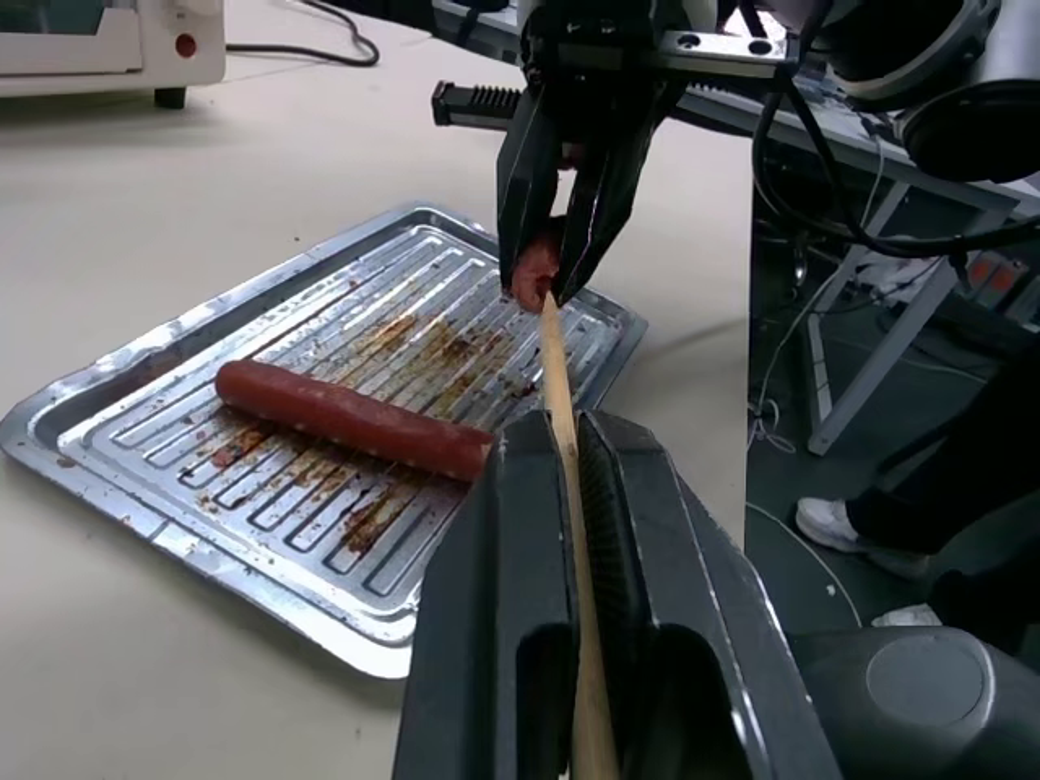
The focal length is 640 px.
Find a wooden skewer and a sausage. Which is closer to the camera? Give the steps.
Wooden skewer: pixel (590, 719), depth ~ 6.5 cm
Sausage: pixel (316, 407), depth ~ 19.4 cm
Comparison: 6.5 < 19.4
Closer to the camera: wooden skewer
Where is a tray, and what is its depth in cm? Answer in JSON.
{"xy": [319, 532], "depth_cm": 16.9}
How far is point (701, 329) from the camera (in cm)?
32.4
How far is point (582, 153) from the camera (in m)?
0.21
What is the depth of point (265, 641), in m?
0.14
